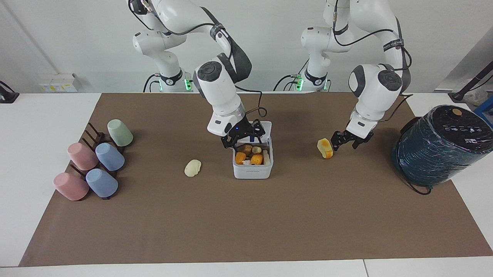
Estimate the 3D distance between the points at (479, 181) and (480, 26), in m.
1.402
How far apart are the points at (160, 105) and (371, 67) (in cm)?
93.4
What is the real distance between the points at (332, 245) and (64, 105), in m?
1.351
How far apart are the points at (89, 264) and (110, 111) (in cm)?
68.2
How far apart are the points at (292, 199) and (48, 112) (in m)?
1.202
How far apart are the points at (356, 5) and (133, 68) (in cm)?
165.8
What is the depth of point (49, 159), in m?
0.986
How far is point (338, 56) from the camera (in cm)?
184.5
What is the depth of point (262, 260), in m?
0.782
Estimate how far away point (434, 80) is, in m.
2.101
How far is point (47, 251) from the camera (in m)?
0.780
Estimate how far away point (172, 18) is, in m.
0.699
